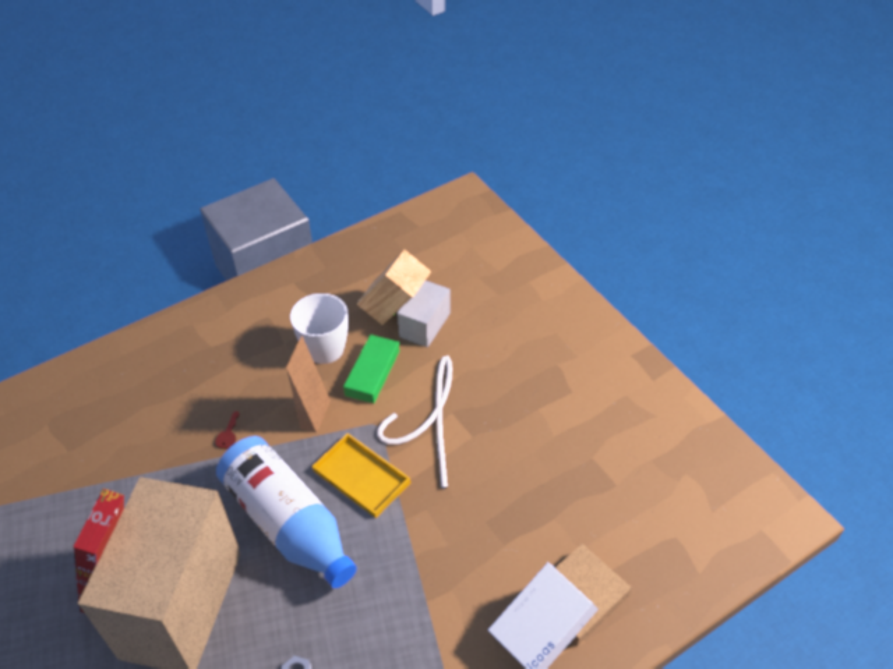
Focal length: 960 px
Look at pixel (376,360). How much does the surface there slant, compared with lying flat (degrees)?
0 degrees
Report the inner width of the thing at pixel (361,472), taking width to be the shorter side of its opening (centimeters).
5cm
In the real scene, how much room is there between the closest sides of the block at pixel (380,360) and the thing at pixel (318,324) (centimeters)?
2cm
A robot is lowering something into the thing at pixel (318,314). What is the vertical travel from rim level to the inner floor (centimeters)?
6cm
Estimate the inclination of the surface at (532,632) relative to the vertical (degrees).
68 degrees
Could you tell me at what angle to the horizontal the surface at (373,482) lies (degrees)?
0 degrees
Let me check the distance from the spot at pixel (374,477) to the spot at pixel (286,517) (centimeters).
13cm
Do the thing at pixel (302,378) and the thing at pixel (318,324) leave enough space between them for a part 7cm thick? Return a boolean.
False
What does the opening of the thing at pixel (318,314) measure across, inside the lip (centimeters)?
6cm
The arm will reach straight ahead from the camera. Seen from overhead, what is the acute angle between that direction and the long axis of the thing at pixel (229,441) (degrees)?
12 degrees
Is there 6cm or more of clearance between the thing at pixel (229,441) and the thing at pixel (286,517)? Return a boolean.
False
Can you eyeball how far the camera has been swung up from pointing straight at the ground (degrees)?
40 degrees
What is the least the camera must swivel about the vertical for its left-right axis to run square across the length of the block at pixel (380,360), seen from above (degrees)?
20 degrees
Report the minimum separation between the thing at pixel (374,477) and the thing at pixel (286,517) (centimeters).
3cm
